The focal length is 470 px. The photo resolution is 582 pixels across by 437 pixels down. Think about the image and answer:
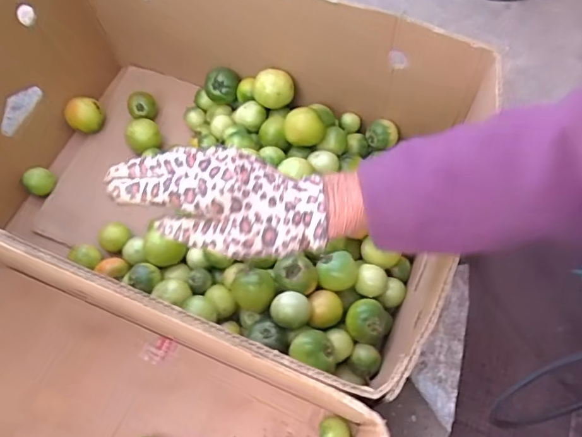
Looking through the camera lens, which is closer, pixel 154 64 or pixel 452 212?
pixel 452 212

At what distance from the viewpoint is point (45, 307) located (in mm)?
567

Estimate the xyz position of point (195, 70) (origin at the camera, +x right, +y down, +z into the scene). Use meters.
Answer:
(-0.141, -0.218, 0.691)

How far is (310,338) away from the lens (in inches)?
17.50

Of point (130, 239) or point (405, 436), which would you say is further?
point (130, 239)

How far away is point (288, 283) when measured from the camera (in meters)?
0.478

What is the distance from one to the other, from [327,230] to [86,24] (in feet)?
1.613

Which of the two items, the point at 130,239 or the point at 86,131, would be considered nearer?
the point at 130,239

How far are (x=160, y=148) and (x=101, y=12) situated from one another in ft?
0.627

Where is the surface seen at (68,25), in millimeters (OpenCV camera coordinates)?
(-291, -252, 616)

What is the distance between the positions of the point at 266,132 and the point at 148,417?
359mm

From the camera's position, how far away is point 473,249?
0.352 m

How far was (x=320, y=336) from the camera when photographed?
45.0cm

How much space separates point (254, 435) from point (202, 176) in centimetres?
31.8

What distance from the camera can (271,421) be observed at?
505mm

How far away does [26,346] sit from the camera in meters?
0.554

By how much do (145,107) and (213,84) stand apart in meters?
0.106

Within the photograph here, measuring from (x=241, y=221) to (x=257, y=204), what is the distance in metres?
0.016

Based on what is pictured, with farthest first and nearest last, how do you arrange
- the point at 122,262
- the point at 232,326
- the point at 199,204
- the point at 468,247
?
1. the point at 122,262
2. the point at 232,326
3. the point at 468,247
4. the point at 199,204

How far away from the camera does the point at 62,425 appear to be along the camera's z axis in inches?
20.54

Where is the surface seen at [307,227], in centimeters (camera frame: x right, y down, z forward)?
(1.2, 0.6, 33.7)

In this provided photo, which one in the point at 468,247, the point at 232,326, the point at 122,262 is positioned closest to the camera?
the point at 468,247

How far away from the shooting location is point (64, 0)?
1.948 ft
